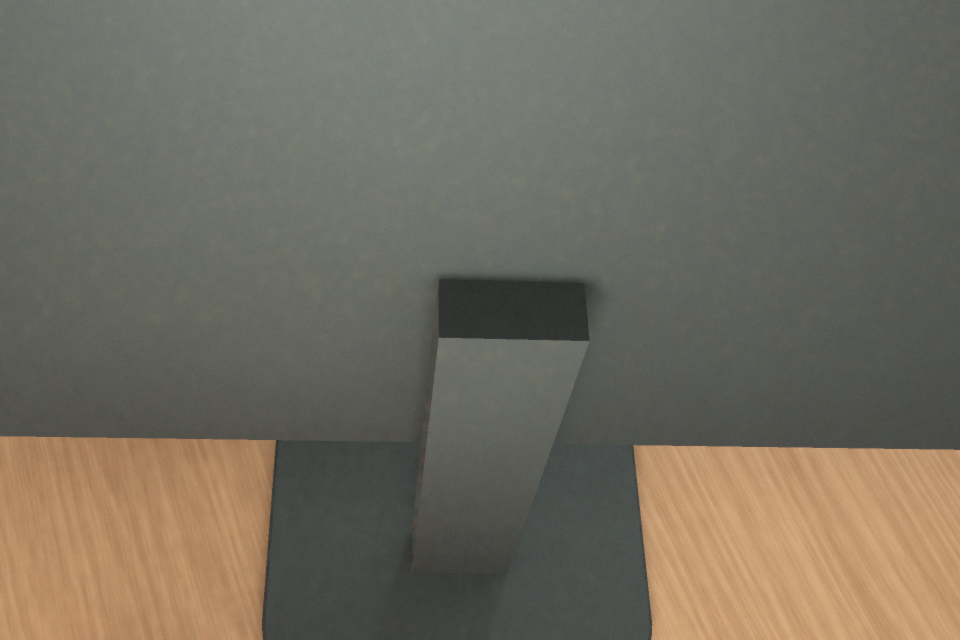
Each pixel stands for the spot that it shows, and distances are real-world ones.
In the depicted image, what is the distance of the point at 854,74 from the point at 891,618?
0.43m

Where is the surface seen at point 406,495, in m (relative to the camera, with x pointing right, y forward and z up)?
(-0.044, 0.646, -0.104)

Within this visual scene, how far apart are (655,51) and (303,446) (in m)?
0.41

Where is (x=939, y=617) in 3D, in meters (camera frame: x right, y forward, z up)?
(0.273, 0.647, -0.177)

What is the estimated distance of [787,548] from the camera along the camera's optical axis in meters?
0.66

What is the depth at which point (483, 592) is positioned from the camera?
620 mm

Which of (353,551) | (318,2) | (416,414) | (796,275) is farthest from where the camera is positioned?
(353,551)

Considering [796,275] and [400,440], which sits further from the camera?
[400,440]

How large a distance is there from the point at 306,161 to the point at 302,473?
337mm

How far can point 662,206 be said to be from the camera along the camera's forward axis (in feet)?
1.22

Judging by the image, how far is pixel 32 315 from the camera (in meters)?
0.42

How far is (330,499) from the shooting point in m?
0.64

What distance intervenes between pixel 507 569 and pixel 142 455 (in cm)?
22.9

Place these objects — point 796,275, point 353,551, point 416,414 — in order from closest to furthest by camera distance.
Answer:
1. point 796,275
2. point 416,414
3. point 353,551

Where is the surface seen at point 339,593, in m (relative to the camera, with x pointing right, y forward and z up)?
(-0.079, 0.612, -0.154)

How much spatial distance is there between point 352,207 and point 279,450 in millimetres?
318

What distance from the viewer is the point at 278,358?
0.46 metres

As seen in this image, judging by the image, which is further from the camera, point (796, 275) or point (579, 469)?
point (579, 469)

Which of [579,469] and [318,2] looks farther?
[579,469]

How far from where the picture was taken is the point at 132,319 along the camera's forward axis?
16.77 inches

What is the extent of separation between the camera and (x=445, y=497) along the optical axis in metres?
0.52

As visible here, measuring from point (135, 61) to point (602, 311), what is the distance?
20.3 cm

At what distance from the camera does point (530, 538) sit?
0.64 m
